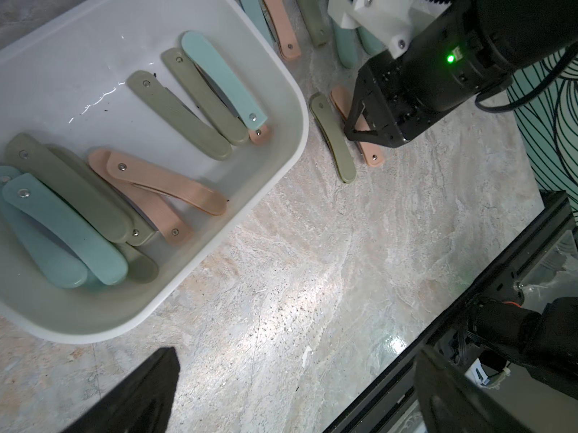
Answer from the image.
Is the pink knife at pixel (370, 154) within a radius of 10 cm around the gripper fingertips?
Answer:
no
